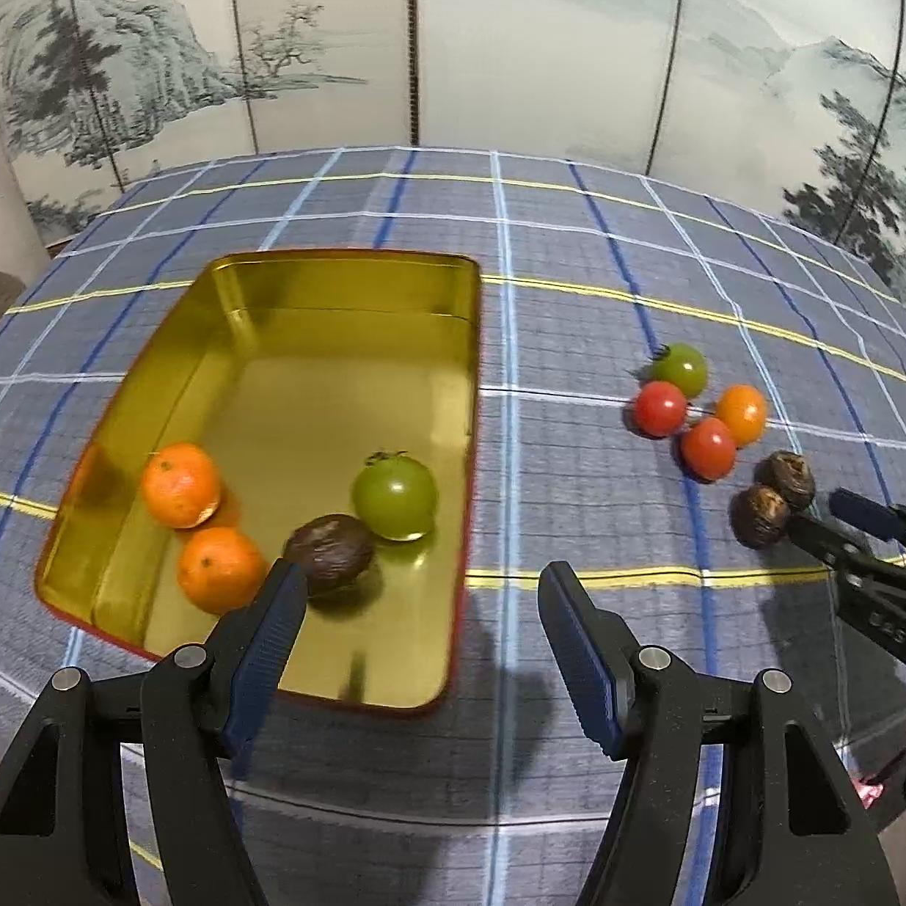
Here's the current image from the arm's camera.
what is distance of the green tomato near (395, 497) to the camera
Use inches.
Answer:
About 7.0 in.
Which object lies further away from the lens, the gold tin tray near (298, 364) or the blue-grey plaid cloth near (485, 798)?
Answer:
It would be the gold tin tray.
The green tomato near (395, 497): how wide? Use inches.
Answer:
About 1.4 in, judging by the image.
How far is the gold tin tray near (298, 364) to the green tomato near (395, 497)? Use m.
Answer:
roughly 0.128 m
